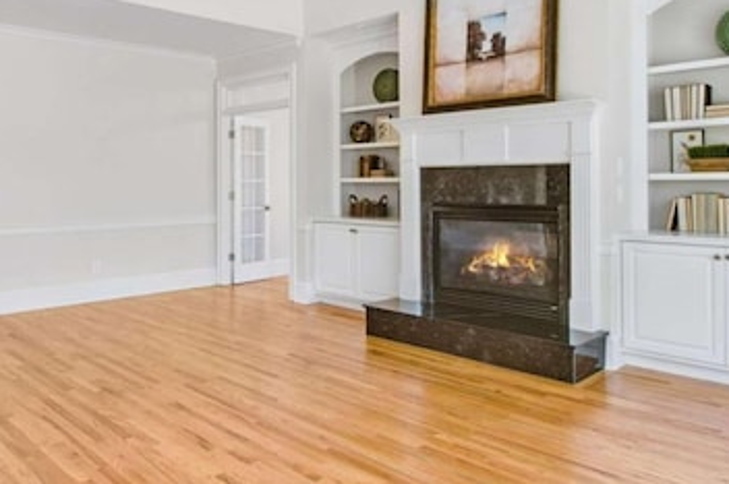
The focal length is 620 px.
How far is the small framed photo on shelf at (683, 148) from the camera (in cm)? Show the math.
Edges: (686, 129), (686, 172)
Actual span ≈ 31.0 cm
Apparent span = 172 − 129 = 43 px
Distance from the camera = focal length × actual span ÷ apparent span = 620 × 31.0 ÷ 43 = 447.0 cm
